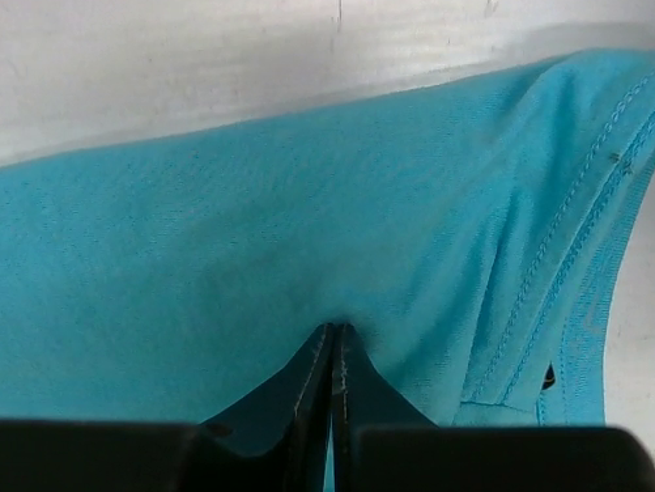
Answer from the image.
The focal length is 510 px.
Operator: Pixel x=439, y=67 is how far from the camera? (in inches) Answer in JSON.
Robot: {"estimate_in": 5.2}
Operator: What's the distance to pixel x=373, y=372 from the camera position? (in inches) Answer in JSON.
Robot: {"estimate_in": 4.2}
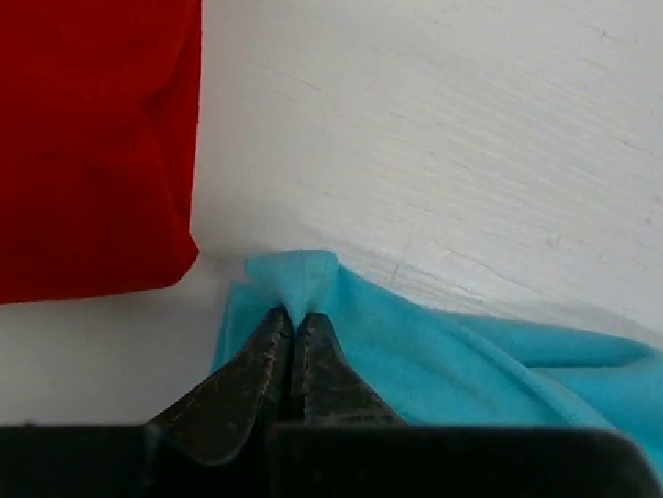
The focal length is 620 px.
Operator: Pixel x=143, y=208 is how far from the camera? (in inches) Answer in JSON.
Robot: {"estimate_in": 5.4}
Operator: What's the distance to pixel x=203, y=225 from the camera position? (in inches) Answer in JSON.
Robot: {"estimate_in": 6.8}
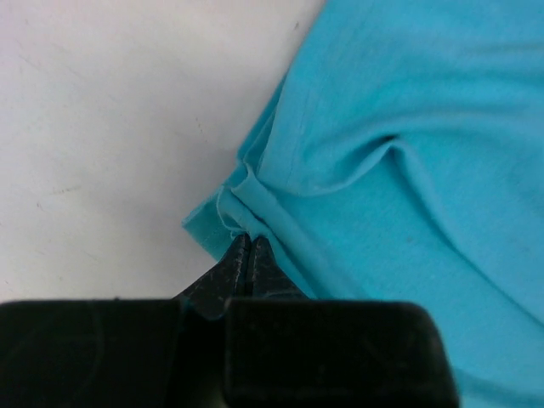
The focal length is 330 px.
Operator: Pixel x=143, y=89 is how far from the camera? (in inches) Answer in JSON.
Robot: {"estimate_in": 6.4}
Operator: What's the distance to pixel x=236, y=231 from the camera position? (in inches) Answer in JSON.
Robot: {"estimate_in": 6.5}
